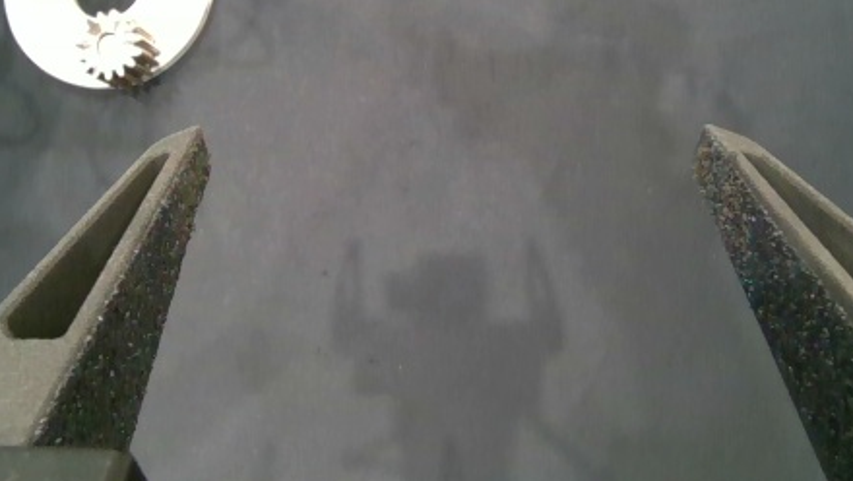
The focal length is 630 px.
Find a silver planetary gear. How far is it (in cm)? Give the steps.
Pixel: (119, 45)
Edge pixels: (103, 81), (133, 22)
Size in the image = √((133 − 103)² + (81 − 22)²) = 66 px
True size ≈ 4.1 cm
Distance = focal length × true size / size in the image = 630 × 4.1 / 66 = 39.1 cm
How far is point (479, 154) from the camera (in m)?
0.379
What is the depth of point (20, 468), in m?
0.061
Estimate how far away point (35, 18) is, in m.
0.399
